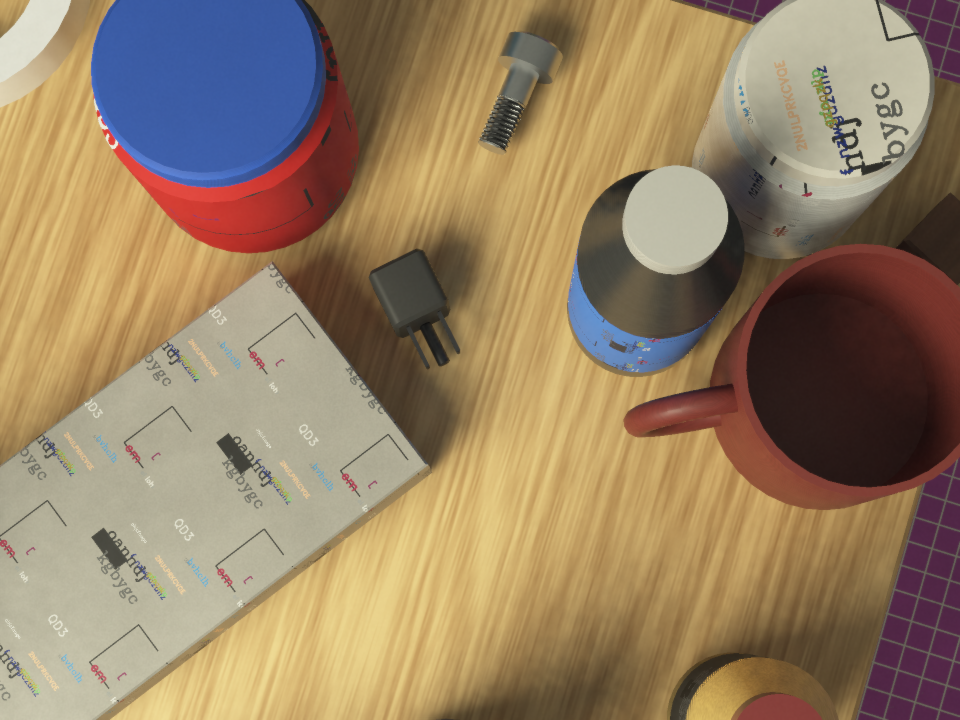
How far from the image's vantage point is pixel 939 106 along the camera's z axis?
71.4 cm

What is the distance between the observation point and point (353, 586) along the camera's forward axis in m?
0.692

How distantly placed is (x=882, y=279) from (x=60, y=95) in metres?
0.321

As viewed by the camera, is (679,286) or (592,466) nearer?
(679,286)

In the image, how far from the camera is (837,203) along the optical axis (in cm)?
60.5

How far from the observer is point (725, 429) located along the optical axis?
0.670m

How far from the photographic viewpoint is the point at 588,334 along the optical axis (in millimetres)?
657

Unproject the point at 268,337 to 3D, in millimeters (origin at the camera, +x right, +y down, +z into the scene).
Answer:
(-76, -8, 666)

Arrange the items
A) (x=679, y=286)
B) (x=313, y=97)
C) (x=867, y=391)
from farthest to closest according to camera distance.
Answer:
1. (x=867, y=391)
2. (x=313, y=97)
3. (x=679, y=286)

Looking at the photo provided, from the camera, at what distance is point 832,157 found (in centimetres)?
57.9

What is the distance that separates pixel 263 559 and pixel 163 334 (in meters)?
0.105

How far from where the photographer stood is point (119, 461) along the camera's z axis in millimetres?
661

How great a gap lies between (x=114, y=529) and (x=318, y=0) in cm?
22.2

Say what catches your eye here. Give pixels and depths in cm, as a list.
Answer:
- bottle (653, 269): 54.8 cm

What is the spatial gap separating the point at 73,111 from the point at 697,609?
0.307 m

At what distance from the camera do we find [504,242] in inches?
27.91

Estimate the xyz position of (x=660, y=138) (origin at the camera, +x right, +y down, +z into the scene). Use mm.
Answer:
(70, -86, 714)

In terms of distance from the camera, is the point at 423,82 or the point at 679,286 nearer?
the point at 679,286
